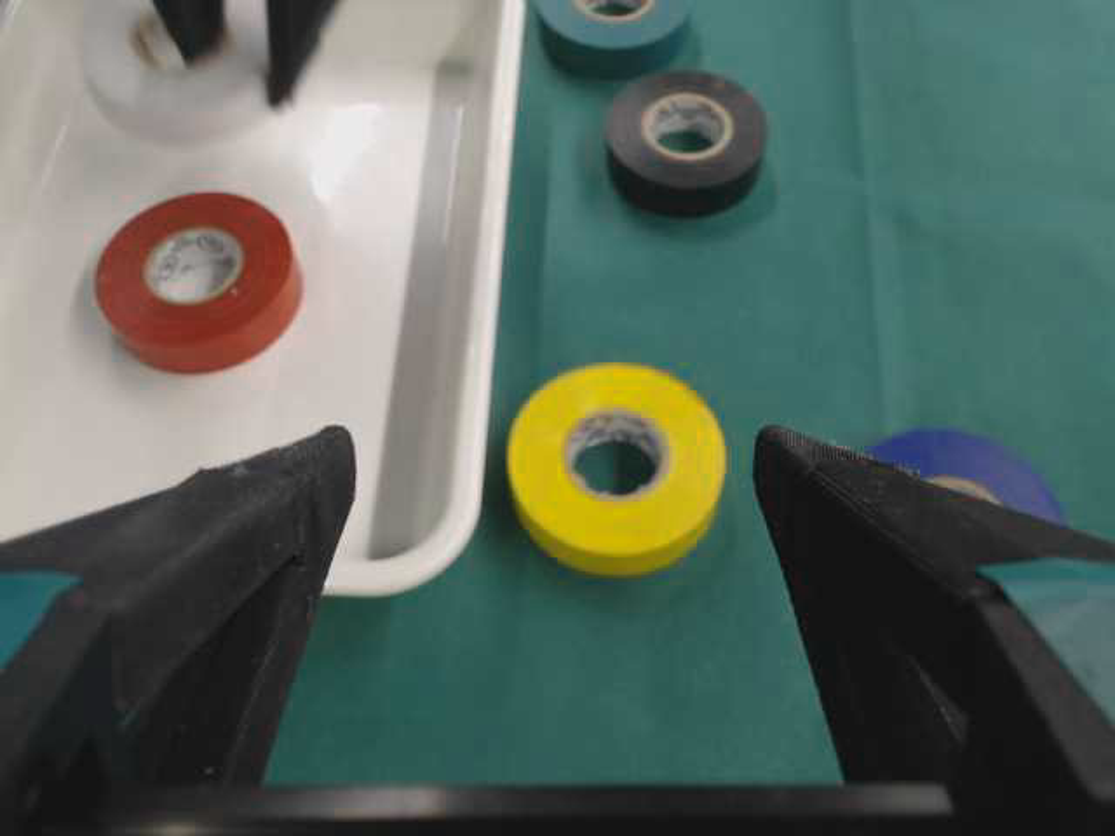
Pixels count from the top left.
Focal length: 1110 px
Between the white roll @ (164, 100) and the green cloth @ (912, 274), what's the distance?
294 millimetres.
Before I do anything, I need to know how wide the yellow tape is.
73 millimetres.
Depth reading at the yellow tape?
366 millimetres.
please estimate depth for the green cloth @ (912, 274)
442 millimetres.
